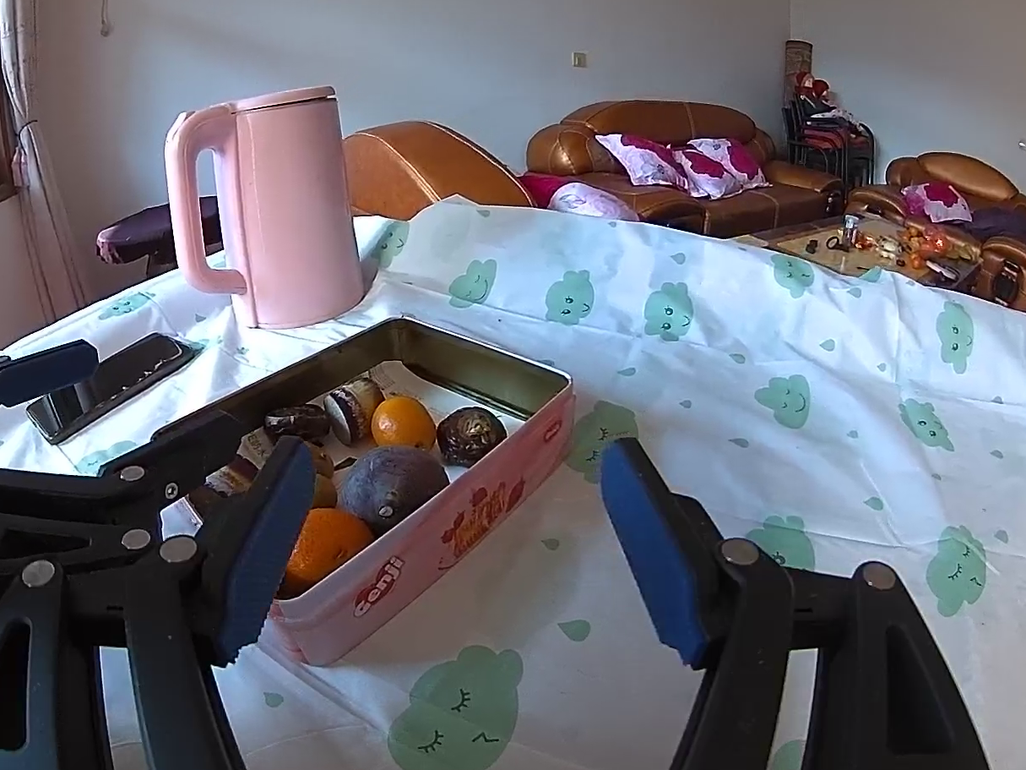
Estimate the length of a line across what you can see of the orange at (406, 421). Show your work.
Actual span ≈ 3.6 cm
Endpoints: (372, 418), (435, 424)
Apparent span = √((435 − 372)² + (424 − 418)²) = 63 px
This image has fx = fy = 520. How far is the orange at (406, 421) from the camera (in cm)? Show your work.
Depth = focal length × actual span ÷ apparent span = 520 × 3.6 ÷ 63 = 29.7 cm
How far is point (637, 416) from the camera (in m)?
0.318
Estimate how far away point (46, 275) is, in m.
1.623
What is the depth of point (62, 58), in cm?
161.8
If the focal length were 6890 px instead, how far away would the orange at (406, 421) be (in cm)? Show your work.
Depth = focal length × actual span ÷ apparent span = 6890 × 3.6 ÷ 63 = 393.7 cm
